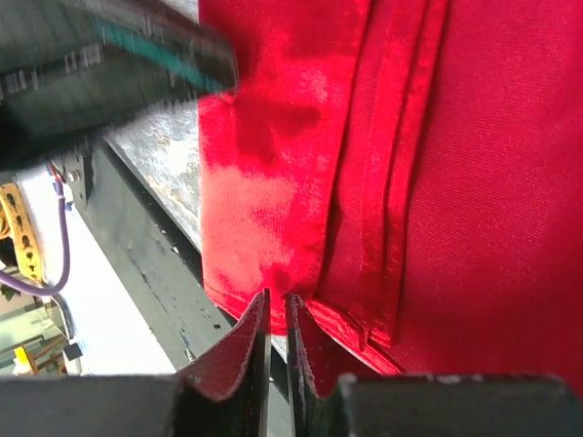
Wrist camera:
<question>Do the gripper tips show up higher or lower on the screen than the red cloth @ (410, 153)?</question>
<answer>lower</answer>
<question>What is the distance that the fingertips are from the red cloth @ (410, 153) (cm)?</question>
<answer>7.3 cm</answer>
